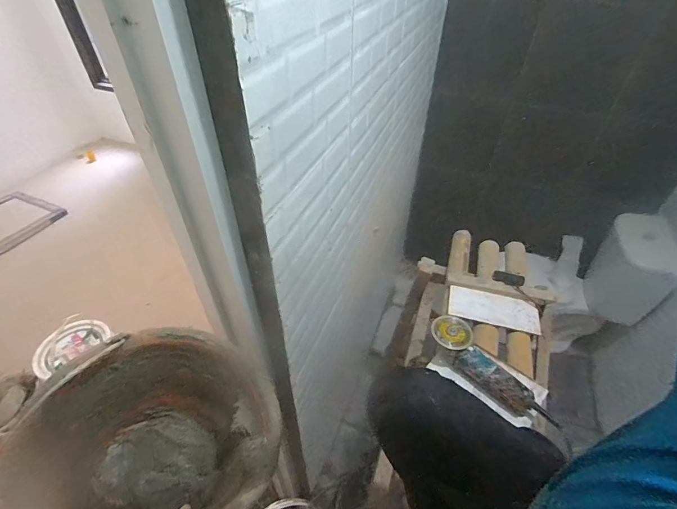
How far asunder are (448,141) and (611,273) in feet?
3.321

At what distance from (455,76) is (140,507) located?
196.6cm

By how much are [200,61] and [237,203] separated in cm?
17.5

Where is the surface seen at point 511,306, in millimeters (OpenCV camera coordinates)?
(500, 149, 1028)

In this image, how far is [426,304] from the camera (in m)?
1.217

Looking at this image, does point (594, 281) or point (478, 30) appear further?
point (594, 281)

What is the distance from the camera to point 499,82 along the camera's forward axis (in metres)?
1.616

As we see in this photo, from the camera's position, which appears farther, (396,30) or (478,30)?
(478,30)

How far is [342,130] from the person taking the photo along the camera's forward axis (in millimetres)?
682

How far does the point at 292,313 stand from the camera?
697 millimetres

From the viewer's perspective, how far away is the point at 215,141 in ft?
1.349

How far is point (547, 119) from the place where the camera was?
1503mm

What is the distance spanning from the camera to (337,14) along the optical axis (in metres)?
0.530

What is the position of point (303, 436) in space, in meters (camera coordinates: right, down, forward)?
(-0.100, 0.523, 1.026)

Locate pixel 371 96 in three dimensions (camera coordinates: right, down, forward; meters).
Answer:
(0.075, -0.354, 0.795)

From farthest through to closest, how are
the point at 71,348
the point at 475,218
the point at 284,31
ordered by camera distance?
the point at 475,218 → the point at 71,348 → the point at 284,31

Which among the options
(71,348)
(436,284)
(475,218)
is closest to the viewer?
(436,284)

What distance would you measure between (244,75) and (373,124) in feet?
1.797

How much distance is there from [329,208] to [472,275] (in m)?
0.625

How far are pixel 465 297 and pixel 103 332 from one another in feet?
5.220

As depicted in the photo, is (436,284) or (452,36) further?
(452,36)

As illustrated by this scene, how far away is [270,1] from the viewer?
376 millimetres

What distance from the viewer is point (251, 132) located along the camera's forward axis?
40.8 cm
